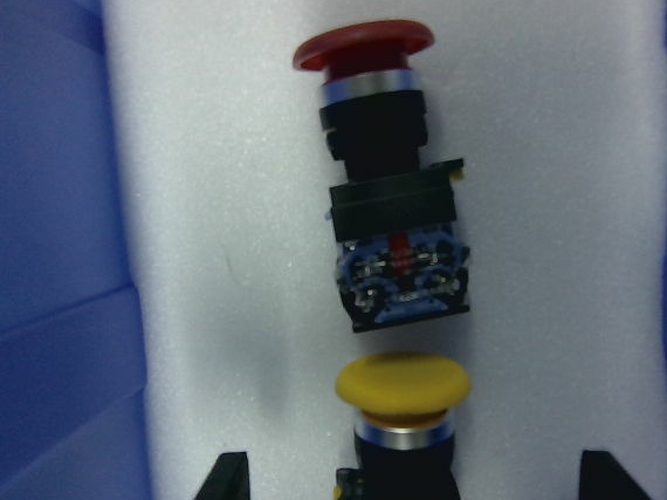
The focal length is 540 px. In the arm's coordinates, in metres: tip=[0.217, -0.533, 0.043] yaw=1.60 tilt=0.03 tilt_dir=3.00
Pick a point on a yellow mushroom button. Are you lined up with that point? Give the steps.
Yellow mushroom button: pixel (404, 389)
Spot straight below the gripper: (419, 462)
Error right in the picture ≈ -0.004 m
Error up in the picture ≈ 0.024 m
Picture right, in the arm's axes = (cos(yaw), sin(yaw)) = (cos(1.60), sin(1.60)) = (-0.029, 1.000)
Picture up, in the arm's axes = (-sin(yaw), cos(yaw)) = (-1.000, -0.029)
Move = error right × picture right + error up × picture up = -0.004 × (-0.029, 1.000) + 0.024 × (-1.000, -0.029) = (-0.024, -0.005) m
Goal = tip + move = (0.217, -0.533) + (-0.024, -0.005) = (0.193, -0.538) m
Length of the move = √((-0.024)² + (-0.005)²) = 0.025 m
Lined up (within 0.02 m)? 0.025 ≥ 0.02, so no
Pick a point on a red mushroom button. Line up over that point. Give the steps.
Red mushroom button: pixel (363, 49)
Spot straight below the gripper: (419, 462)
Error right in the picture ≈ -0.014 m
Error up in the picture ≈ 0.113 m
Picture right, in the arm's axes = (cos(yaw), sin(yaw)) = (cos(1.60), sin(1.60)) = (-0.029, 1.000)
Picture up, in the arm's axes = (-sin(yaw), cos(yaw)) = (-1.000, -0.029)
Move = error right × picture right + error up × picture up = -0.014 × (-0.029, 1.000) + 0.113 × (-1.000, -0.029) = (-0.113, -0.017) m
Goal = tip + move = (0.217, -0.533) + (-0.113, -0.017) = (0.104, -0.550) m
Length of the move = √((-0.113)² + (-0.017)²) = 0.114 m
Lined up before moving (within 0.02 m)? 0.114 ≥ 0.02, so no
